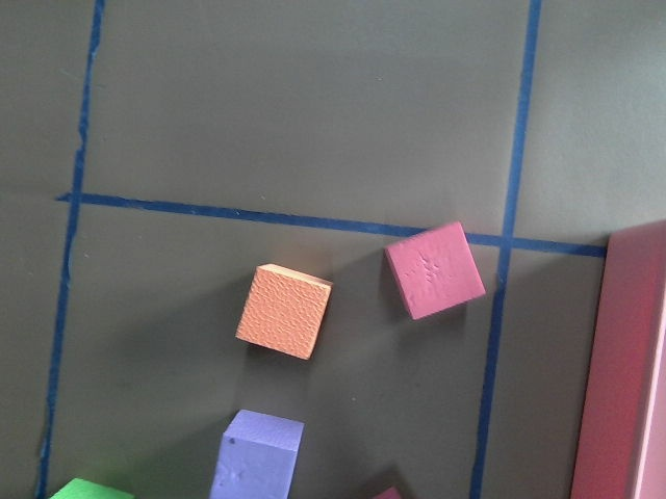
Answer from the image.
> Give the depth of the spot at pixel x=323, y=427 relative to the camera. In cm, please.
Approximately 44.0 cm
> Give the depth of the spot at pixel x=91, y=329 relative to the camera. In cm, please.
Approximately 45.1 cm
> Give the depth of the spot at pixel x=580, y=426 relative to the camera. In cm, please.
Approximately 42.9 cm
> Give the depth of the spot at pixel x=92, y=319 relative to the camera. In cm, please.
Approximately 45.1 cm
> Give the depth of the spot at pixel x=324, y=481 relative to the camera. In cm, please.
Approximately 44.0 cm
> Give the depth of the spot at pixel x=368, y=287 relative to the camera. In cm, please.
Approximately 43.8 cm
